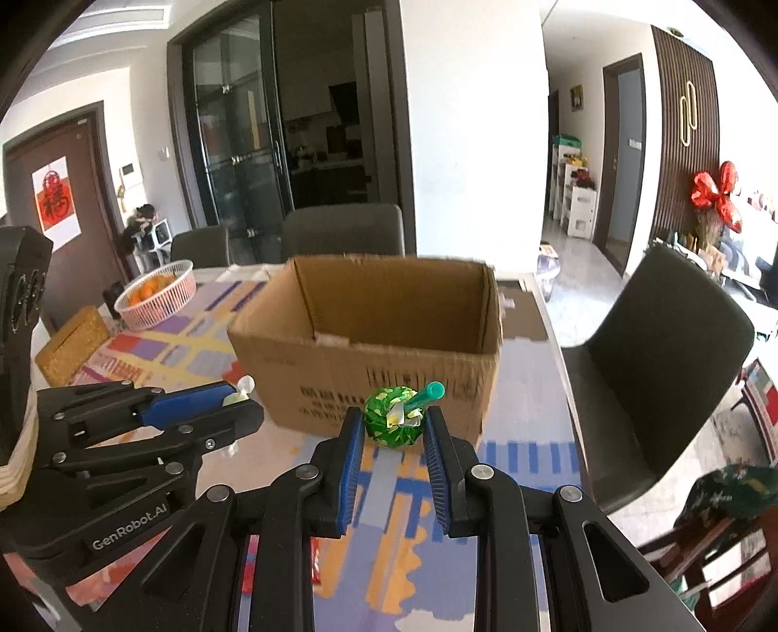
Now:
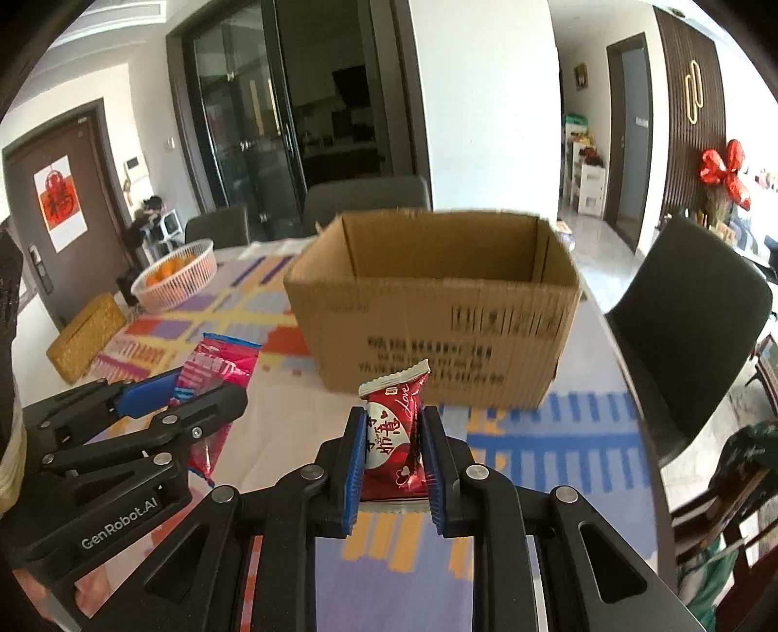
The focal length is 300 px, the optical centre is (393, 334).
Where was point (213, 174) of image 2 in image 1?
[205, 186]
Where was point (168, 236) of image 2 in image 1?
[158, 246]
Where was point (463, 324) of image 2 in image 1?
[380, 383]
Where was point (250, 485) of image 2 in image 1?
hidden
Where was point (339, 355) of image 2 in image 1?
[280, 398]
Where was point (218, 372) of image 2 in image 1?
moved
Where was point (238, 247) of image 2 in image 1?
[218, 268]
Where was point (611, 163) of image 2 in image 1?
[602, 186]
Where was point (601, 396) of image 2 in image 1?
[543, 446]
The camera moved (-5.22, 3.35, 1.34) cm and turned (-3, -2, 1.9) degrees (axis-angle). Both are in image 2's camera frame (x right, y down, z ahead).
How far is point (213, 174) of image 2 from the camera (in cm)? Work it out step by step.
Same point in image 1: (205, 186)
Lens distortion: too large to triangulate
Depth by eye ≈ 153.5 cm
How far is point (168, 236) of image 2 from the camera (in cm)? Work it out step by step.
Same point in image 1: (158, 246)
Lens distortion: too large to triangulate
Depth by eye ≈ 164.7 cm
